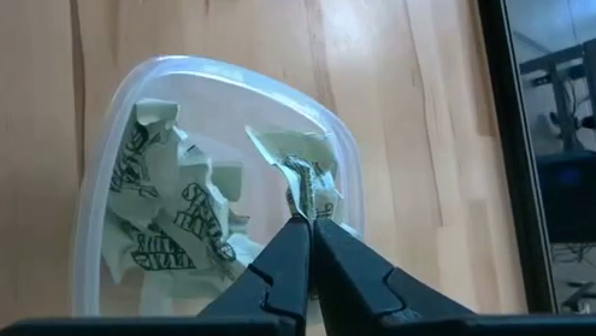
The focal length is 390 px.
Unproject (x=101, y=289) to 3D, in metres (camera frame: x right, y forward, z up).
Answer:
(-0.064, 0.125, -0.040)

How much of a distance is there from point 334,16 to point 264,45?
0.206 feet

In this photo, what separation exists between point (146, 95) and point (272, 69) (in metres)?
0.09

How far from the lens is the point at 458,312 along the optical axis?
0.06m

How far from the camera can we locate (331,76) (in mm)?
223

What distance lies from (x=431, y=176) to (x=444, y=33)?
0.422ft

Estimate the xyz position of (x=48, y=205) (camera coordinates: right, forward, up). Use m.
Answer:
(-0.079, 0.121, -0.012)

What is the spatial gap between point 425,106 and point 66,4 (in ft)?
0.76

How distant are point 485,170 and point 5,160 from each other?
335 mm

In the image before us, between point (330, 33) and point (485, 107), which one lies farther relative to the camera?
point (485, 107)

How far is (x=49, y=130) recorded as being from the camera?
0.12 m

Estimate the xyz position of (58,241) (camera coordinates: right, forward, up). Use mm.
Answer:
(-76, 121, -23)

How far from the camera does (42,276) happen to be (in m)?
0.12

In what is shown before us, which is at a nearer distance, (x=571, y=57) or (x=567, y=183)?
(x=567, y=183)

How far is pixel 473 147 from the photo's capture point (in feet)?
1.08

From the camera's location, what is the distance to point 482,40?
14.82 inches

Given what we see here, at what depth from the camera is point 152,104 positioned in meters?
0.11

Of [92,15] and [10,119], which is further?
[92,15]

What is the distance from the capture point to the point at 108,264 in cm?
11.8

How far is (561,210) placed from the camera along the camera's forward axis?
7.360 ft

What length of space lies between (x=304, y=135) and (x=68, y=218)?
81mm

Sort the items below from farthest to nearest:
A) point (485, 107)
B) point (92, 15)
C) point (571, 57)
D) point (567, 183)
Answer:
point (571, 57), point (567, 183), point (485, 107), point (92, 15)

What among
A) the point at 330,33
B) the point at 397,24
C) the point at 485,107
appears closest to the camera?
the point at 330,33
